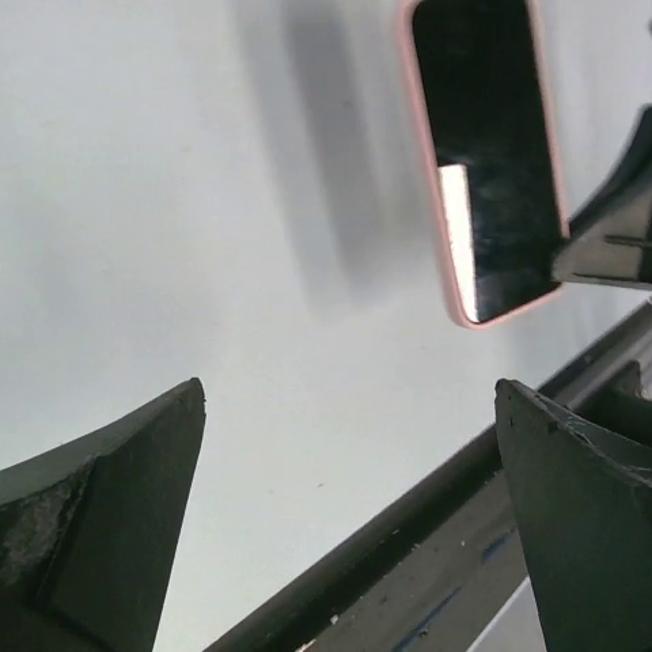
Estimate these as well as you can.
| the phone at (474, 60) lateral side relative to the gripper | right |
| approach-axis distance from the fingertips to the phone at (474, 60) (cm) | 15 |
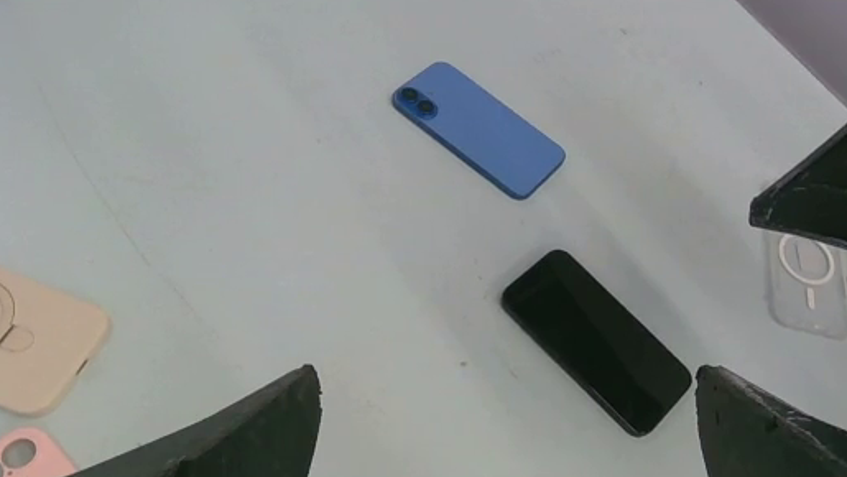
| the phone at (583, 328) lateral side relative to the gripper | right |
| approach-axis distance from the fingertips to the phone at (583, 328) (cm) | 21 |
